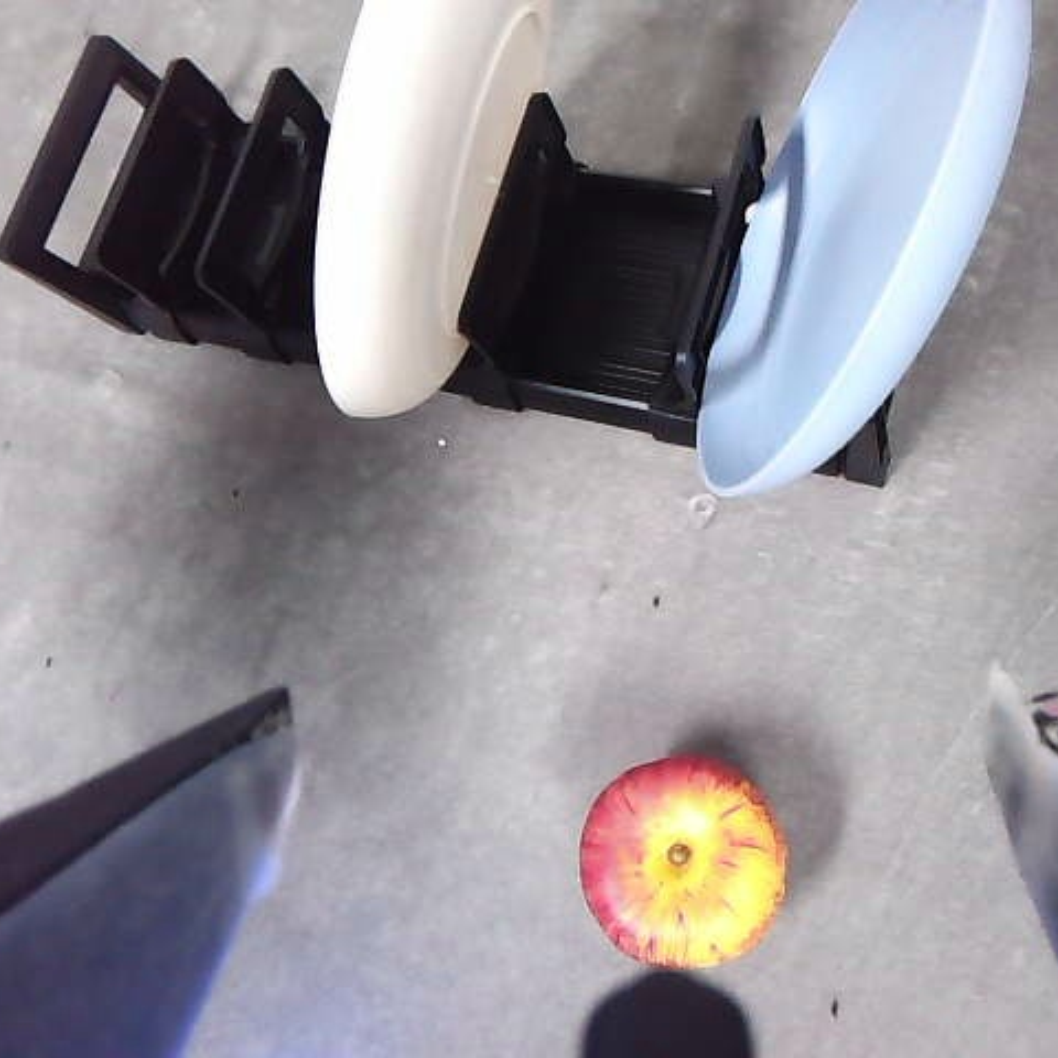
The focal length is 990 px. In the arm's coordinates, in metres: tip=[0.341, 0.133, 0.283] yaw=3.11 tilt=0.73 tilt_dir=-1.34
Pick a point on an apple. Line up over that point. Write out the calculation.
Apple: at (682, 862)
Where the gripper would land: (804, 812)
Error right in the picture: about -0.036 m
Error up in the picture: about -0.018 m
Picture right, in the arm's axes = (cos(yaw), sin(yaw)) = (cos(3.11), sin(3.11)) = (-1.000, 0.032)
Picture up, in the arm's axes = (-sin(yaw), cos(yaw)) = (-0.032, -1.000)
Move = error right * picture right + error up * picture up = -0.036 * (-1.000, 0.032) + (-0.018) * (-0.032, -1.000) = (0.037, 0.017) m
Target = tip + move = (0.341, 0.133) + (0.037, 0.017) = (0.378, 0.150) m
Length of the move = sqrt(0.037^2 + 0.017^2) = 0.041 m
Lined up before the move (within 0.02 m)? 0.041 >= 0.02, so no
